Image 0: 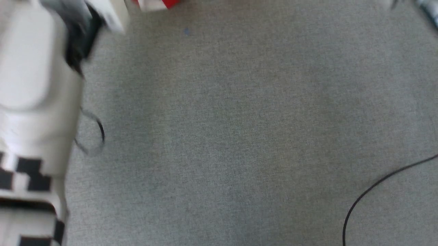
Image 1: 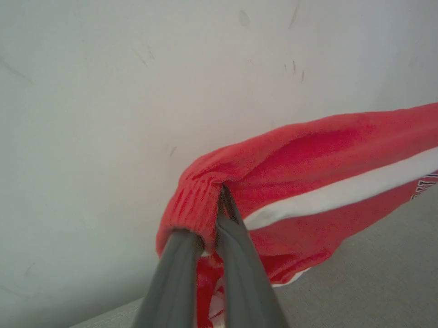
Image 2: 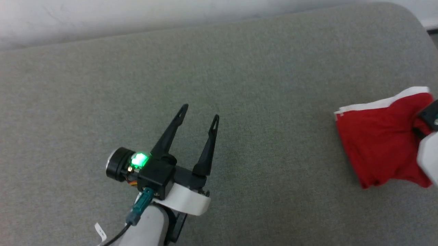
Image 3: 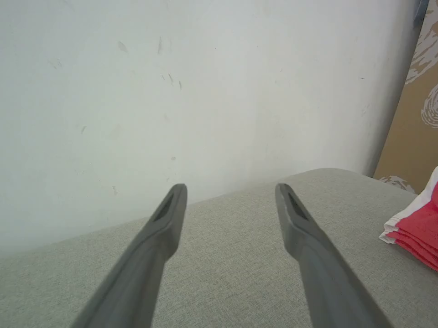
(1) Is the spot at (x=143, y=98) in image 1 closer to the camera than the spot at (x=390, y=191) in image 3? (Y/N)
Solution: Y.
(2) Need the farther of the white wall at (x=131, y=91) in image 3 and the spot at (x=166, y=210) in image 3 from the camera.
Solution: The white wall at (x=131, y=91) in image 3.
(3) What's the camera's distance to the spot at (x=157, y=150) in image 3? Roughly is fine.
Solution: 0.50 m.
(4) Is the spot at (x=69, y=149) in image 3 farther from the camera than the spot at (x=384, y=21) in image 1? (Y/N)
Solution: Y.
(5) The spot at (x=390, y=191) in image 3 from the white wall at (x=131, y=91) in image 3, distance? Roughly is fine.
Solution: 0.57 m.
